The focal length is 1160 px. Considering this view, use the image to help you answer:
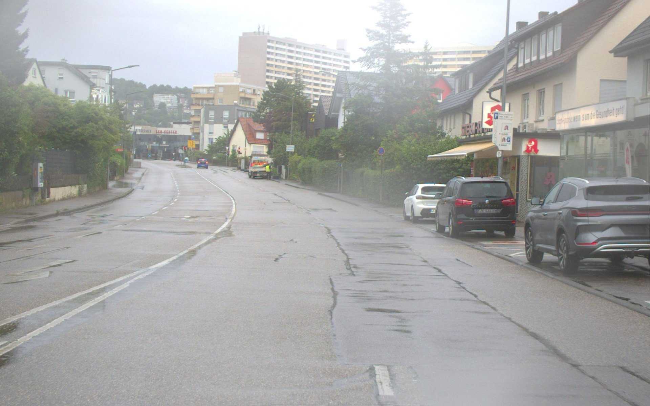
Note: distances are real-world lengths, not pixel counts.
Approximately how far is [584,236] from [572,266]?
0.79 metres

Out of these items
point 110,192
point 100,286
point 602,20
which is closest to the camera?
point 100,286

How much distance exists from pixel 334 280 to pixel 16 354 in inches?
339

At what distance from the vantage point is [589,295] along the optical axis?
1700cm

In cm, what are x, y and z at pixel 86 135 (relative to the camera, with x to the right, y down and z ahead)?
(-1366, -363, 6715)

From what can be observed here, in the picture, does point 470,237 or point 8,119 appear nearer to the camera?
point 470,237

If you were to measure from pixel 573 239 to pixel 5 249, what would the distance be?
11209 millimetres

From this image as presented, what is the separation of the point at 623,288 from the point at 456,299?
3.65 metres

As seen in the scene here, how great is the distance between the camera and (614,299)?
16.0m

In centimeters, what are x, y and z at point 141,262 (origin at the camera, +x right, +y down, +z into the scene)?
(-327, 114, 2084)

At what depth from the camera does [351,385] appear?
899 cm

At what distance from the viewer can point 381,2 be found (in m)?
79.9

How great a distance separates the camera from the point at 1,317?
1277cm

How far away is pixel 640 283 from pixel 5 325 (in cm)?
1041

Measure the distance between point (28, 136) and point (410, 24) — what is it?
39.0 m

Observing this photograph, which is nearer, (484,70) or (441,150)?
(441,150)

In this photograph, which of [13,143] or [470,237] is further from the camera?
[13,143]

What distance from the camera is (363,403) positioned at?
27.0 ft

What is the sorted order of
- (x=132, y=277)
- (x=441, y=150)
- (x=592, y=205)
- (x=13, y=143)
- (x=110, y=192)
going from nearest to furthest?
(x=132, y=277) → (x=592, y=205) → (x=13, y=143) → (x=441, y=150) → (x=110, y=192)

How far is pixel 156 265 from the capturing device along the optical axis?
66.1 feet

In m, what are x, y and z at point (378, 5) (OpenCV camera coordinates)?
(3.87, -13.24, 79.93)

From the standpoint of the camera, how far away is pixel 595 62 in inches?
1747

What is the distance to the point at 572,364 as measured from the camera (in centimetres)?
1017
